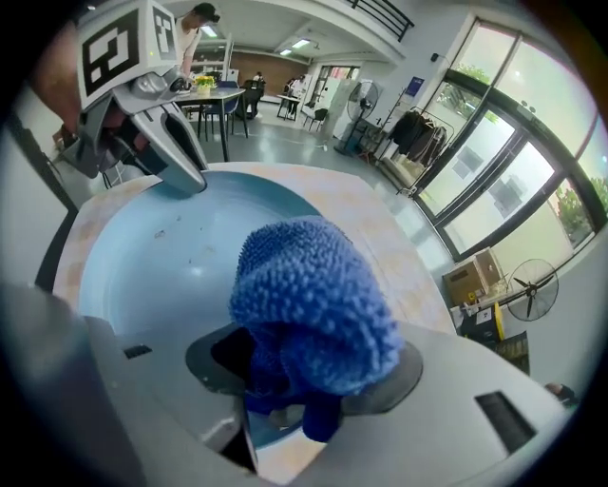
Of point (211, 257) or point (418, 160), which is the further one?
point (418, 160)

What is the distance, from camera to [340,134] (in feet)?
9.948

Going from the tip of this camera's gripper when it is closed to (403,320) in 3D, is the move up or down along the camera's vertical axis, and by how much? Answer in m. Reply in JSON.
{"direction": "down", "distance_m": 0.055}

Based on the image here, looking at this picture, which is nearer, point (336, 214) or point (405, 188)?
point (336, 214)

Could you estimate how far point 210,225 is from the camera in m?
0.113

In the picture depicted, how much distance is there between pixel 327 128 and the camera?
11.181 ft

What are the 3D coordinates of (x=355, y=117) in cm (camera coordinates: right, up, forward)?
(116.0, 274.2, 252.5)

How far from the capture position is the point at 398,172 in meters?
2.363

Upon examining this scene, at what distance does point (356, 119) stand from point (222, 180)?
375.7 cm

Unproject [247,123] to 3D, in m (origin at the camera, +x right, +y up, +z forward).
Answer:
(-1.132, 2.354, 2.306)

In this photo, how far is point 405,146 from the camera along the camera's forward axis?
1.881 metres

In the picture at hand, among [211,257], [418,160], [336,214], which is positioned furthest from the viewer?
[418,160]

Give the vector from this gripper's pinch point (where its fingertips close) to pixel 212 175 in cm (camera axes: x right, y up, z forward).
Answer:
(-7.8, 11.3, 0.7)

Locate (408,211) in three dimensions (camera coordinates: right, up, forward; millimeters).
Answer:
(1749, 477, 2057)

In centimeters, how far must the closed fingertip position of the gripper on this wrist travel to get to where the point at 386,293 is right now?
13.7

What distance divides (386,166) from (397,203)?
1.093 m

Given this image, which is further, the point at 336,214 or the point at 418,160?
the point at 418,160

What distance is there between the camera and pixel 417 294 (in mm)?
189

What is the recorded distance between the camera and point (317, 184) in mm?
257

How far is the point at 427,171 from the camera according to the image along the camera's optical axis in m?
2.022

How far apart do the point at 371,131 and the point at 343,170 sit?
1.543m

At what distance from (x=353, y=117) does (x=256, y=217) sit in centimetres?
386.2

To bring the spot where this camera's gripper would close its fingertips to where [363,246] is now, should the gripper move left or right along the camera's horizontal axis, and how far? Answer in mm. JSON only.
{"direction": "right", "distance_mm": 96}

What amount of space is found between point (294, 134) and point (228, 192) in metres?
3.160

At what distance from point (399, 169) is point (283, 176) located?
317.3cm

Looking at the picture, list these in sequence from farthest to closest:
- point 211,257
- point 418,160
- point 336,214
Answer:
1. point 418,160
2. point 336,214
3. point 211,257

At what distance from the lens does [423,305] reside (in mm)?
181
